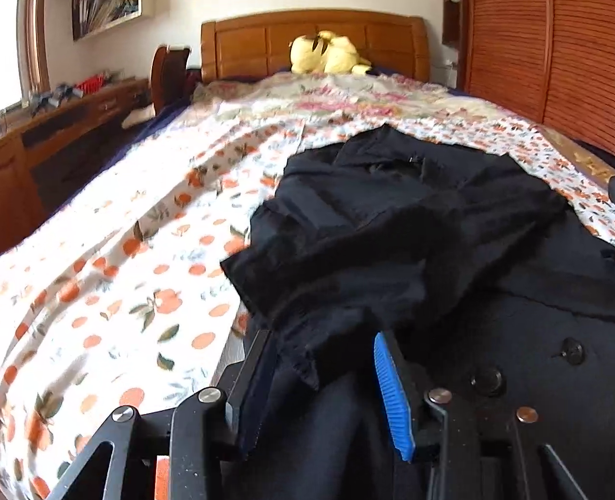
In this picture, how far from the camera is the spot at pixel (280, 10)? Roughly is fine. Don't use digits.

one thousand four hundred twenty-six millimetres

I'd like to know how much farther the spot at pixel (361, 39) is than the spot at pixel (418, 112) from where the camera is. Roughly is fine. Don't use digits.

six hundred forty-seven millimetres

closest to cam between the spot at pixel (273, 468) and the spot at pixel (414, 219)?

the spot at pixel (273, 468)

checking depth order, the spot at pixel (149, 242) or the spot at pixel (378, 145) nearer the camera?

the spot at pixel (149, 242)

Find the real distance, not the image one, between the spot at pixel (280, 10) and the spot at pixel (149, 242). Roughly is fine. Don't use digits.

one thousand eight hundred thirty-three millimetres

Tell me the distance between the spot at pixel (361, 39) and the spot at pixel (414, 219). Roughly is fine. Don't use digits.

one thousand eight hundred twenty-six millimetres

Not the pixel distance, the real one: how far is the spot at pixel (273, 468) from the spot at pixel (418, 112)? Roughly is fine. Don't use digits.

nine hundred ninety-seven millimetres

